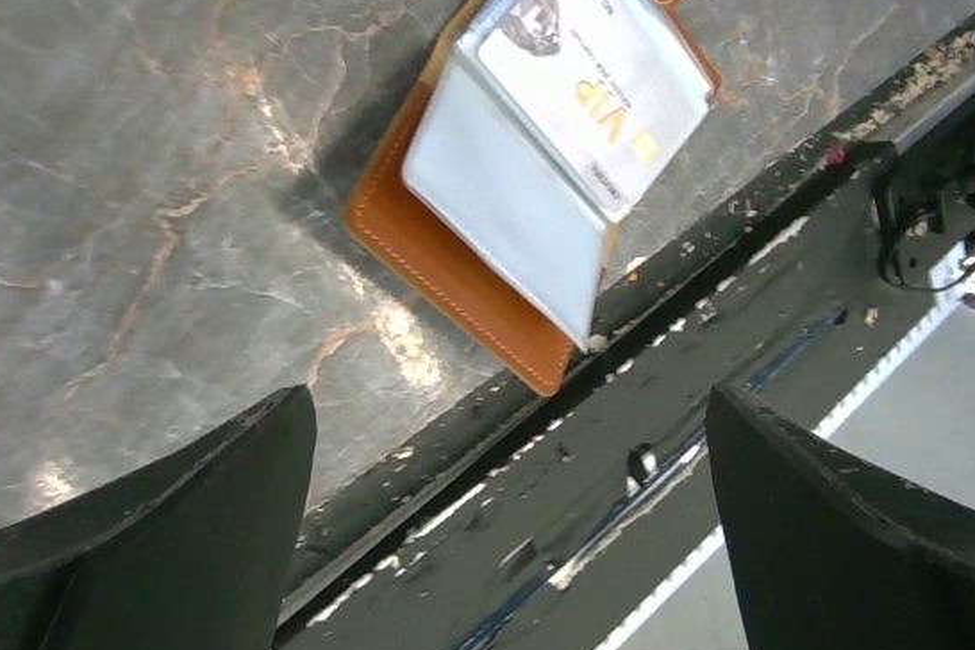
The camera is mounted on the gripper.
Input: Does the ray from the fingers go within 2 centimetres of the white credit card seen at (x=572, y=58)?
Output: no
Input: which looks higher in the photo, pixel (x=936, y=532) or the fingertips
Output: the fingertips
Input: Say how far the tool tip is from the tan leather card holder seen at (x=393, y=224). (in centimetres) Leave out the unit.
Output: 9.9
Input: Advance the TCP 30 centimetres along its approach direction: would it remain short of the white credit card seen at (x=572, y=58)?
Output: no
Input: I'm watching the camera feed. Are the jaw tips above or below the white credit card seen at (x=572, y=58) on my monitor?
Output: below
